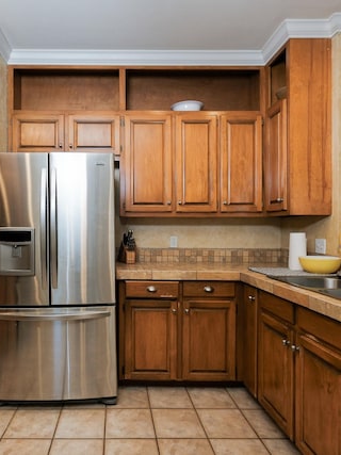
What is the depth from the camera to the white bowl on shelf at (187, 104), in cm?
299.6
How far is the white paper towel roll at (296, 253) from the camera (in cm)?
263.9
